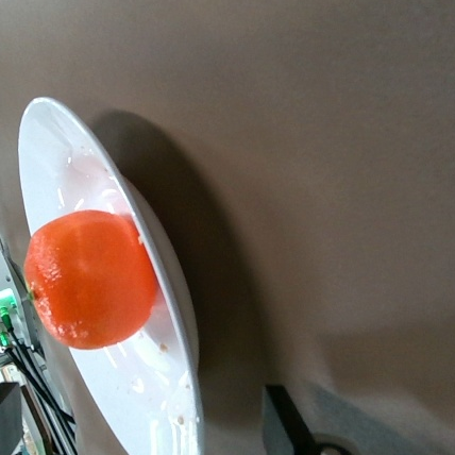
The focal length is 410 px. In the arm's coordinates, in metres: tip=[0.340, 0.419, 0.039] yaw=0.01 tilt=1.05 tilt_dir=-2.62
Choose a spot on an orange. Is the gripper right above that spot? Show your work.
Orange: pixel (90, 276)
Going straight down, the gripper lands at: (222, 352)
Gap right in the picture ≈ -0.048 m
Gap up in the picture ≈ 0.027 m
Picture right, in the arm's axes = (cos(yaw), sin(yaw)) = (cos(0.01), sin(0.01)) = (1.000, 0.010)
Picture up, in the arm's axes = (-sin(yaw), cos(yaw)) = (-0.010, 1.000)
Move = gap right × picture right + gap up × picture up = -0.048 × (1.000, 0.010) + 0.027 × (-0.010, 1.000) = (-0.048, 0.027) m
Goal = tip + move = (0.340, 0.419) + (-0.048, 0.027) = (0.292, 0.446) m
Length of the move = √((-0.048)² + 0.027²) = 0.055 m
Lined up (within 0.02 m)? 0.055 ≥ 0.02, so no
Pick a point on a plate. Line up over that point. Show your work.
Plate: pixel (140, 380)
Going straight down, the gripper lands at: (222, 352)
Gap right in the picture ≈ -0.057 m
Gap up in the picture ≈ -0.066 m
Picture right, in the arm's axes = (cos(yaw), sin(yaw)) = (cos(0.01), sin(0.01)) = (1.000, 0.010)
Picture up, in the arm's axes = (-sin(yaw), cos(yaw)) = (-0.010, 1.000)
Move = gap right × picture right + gap up × picture up = -0.057 × (1.000, 0.010) + (-0.066) × (-0.010, 1.000) = (-0.056, -0.067) m
Goal = tip + move = (0.340, 0.419) + (-0.056, -0.067) = (0.284, 0.352) m
Length of the move = √((-0.056)² + (-0.067)²) = 0.087 m
Already lined up (within 0.02 m)? 0.087 ≥ 0.02, so no
